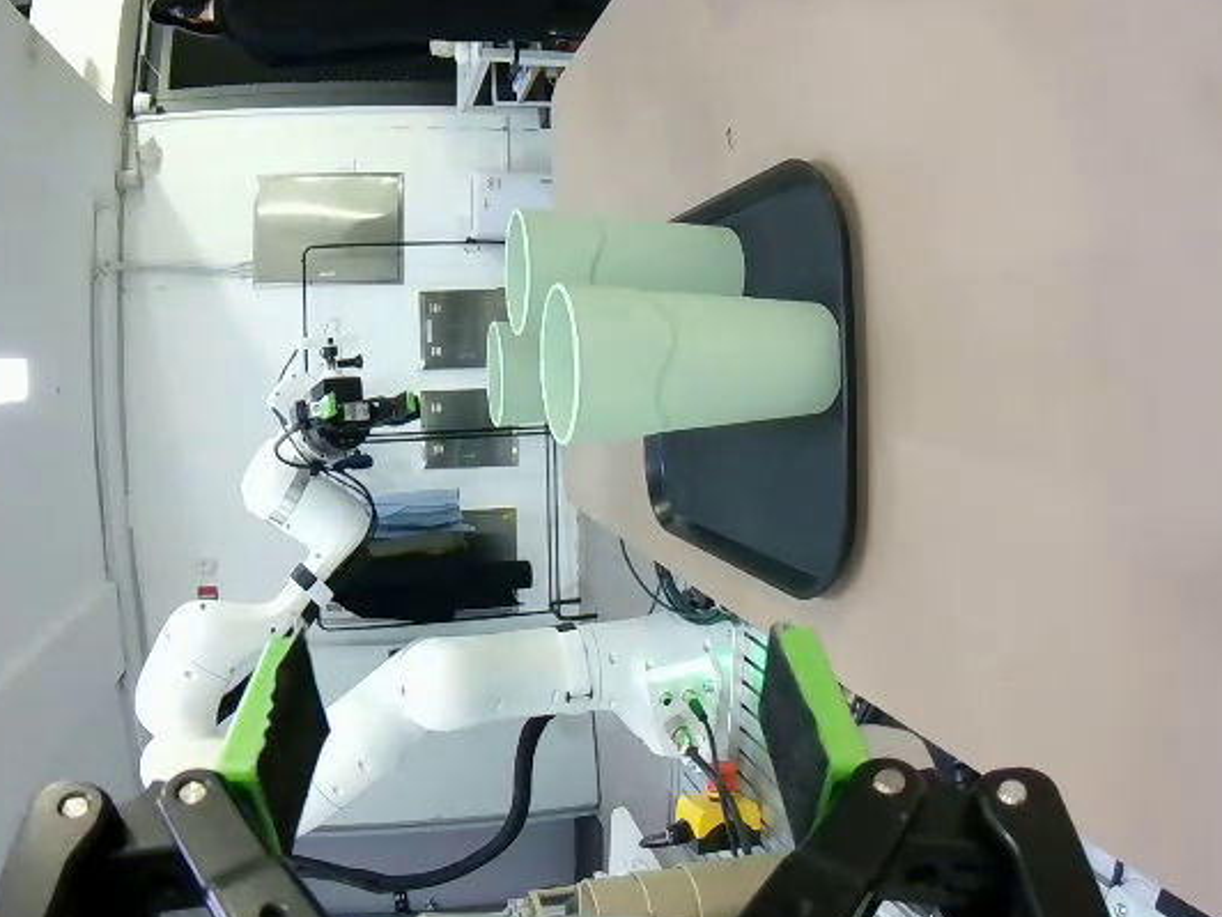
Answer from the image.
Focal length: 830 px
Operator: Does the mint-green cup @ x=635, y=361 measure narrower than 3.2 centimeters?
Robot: no
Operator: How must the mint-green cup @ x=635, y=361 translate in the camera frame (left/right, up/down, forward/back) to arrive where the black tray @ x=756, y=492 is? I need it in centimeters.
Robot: right: 10.4 centimeters; down: 8.0 centimeters; forward: 14.8 centimeters
